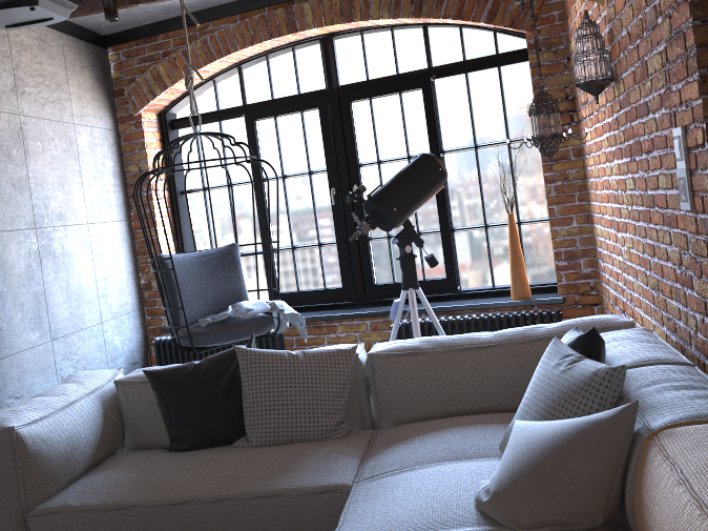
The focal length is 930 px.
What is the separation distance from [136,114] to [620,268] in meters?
3.82

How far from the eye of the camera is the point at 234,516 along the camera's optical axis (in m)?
2.98

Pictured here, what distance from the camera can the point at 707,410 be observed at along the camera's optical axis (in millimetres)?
2204

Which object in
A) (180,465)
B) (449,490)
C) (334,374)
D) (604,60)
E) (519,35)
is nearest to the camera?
(449,490)

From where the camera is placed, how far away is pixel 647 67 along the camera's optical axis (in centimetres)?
329

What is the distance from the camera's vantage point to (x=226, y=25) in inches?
253

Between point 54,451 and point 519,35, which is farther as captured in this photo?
point 519,35

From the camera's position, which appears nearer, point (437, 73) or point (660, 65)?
point (660, 65)

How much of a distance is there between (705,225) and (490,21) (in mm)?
3173

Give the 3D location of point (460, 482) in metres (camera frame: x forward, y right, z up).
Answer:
(2.62, 0.29, -0.60)

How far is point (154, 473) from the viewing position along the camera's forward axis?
3.24m

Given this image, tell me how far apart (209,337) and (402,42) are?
4052 centimetres

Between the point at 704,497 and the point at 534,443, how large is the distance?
2.27ft

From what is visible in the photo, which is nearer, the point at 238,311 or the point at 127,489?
the point at 127,489

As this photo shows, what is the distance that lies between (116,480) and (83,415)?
0.37 m

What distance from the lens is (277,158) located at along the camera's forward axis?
146ft

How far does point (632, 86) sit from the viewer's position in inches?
143

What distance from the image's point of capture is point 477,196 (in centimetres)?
4381

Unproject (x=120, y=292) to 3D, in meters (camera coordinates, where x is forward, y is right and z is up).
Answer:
(6.58, -1.66, -0.19)

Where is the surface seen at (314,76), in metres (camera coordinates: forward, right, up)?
(44.23, -1.89, 9.04)

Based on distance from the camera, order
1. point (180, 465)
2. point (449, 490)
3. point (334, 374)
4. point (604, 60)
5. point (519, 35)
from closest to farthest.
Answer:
1. point (449, 490)
2. point (180, 465)
3. point (334, 374)
4. point (604, 60)
5. point (519, 35)

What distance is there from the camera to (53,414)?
11.0 ft

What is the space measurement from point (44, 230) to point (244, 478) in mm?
2998
